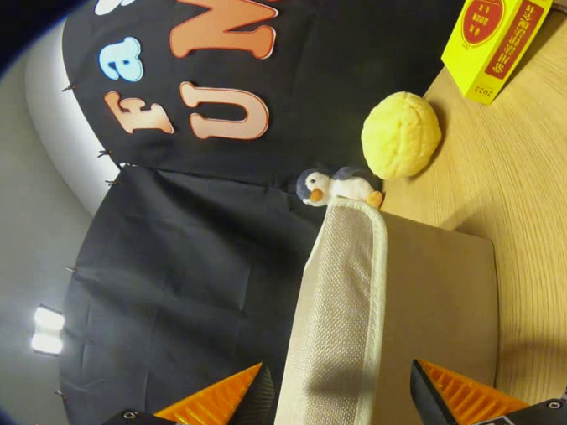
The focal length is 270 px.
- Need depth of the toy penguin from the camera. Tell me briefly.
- The depth is 653 mm.
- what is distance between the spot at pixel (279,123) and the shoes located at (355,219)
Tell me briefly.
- I'd need a view that shows the shoes, and this one doesn't.
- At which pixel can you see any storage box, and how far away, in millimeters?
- (429,335), 157 mm
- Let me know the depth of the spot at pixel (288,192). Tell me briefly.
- The depth is 1179 mm.
